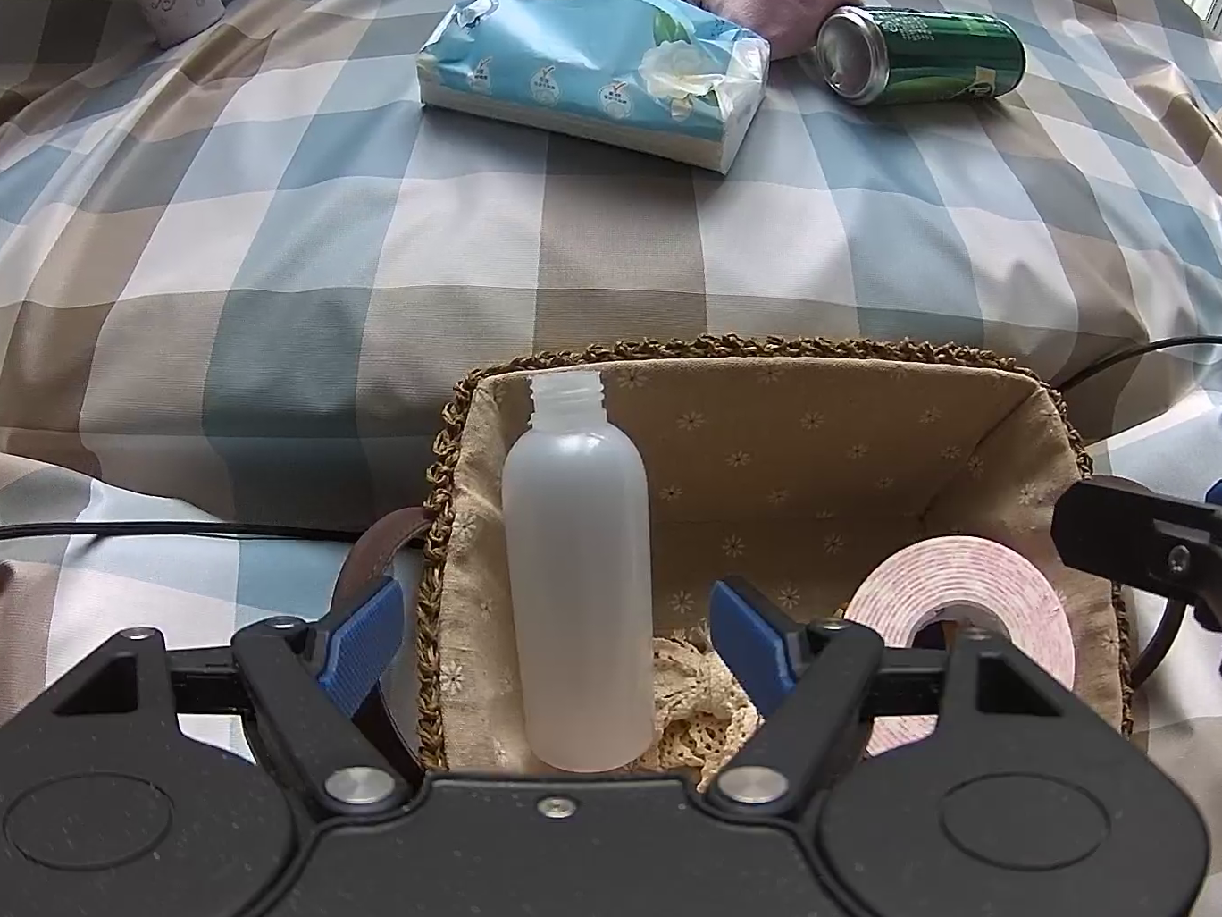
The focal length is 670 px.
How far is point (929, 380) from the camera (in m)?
0.211
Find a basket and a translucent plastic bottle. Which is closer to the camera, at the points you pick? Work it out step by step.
Basket: at (741, 354), depth ≈ 20.8 cm
Translucent plastic bottle: at (578, 593), depth ≈ 18.5 cm
Depths: 18.5 < 20.8
Answer: translucent plastic bottle
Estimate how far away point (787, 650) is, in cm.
10.0
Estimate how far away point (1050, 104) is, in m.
0.321
